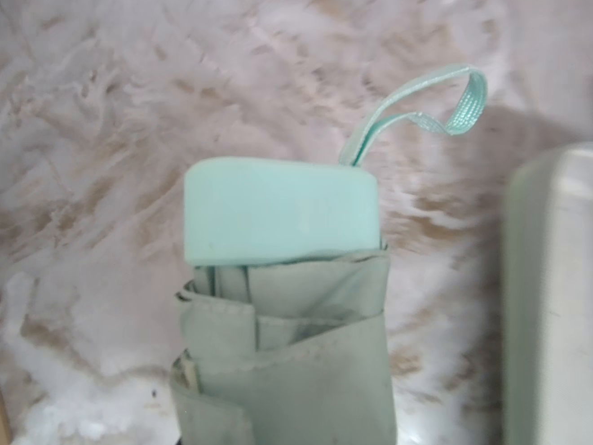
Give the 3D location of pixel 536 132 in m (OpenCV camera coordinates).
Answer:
(0.118, -0.040, 0.156)

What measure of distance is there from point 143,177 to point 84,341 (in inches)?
2.91

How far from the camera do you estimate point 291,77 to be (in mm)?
150

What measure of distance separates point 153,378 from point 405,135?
0.158 m

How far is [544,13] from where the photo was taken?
163mm

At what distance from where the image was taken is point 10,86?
0.459ft

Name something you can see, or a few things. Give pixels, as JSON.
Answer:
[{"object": "mint green umbrella", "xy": [284, 365]}]

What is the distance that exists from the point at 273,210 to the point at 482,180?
13.0 cm

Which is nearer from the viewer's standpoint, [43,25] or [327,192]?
[327,192]

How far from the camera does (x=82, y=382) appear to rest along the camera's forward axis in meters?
0.127

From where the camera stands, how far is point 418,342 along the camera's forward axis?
13.9cm

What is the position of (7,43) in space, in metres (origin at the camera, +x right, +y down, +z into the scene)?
(-0.132, -0.076, 0.142)

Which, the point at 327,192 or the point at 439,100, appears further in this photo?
the point at 439,100

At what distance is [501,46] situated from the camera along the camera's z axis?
0.160 m

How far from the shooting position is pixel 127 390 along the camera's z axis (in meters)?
0.128

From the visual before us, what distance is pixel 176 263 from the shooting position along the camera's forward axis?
0.446 ft

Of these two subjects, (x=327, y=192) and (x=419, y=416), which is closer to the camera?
(x=327, y=192)

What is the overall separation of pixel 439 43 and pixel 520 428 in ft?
0.572
